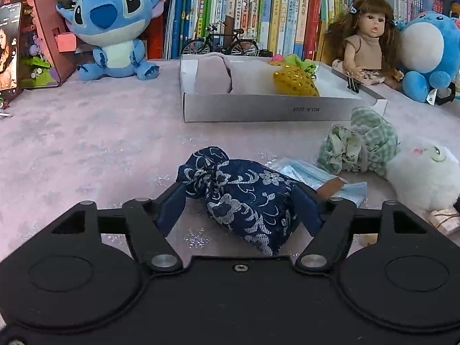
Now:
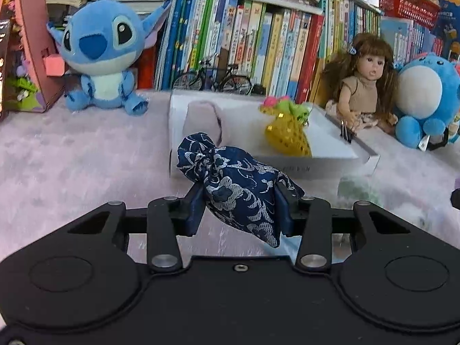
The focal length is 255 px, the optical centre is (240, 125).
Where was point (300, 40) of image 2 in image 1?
[302, 4]
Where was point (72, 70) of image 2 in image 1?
[83, 46]
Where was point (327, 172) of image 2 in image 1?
[336, 112]
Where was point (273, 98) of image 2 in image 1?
[280, 56]
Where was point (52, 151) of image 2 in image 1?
[69, 112]
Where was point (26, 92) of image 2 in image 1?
[40, 69]
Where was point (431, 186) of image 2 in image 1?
[441, 133]
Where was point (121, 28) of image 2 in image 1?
out of view
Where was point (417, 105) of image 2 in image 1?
[421, 60]
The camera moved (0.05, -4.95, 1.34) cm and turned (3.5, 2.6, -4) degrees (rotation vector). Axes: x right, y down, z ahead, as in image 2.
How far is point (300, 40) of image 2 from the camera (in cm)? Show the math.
In image 1: (302, 4)
Lens distortion: too large to triangulate
Estimated depth ≈ 58.6 cm
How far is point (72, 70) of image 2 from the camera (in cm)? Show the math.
In image 1: (83, 46)
Lens distortion: too large to triangulate
Estimated depth ≈ 39.0 cm
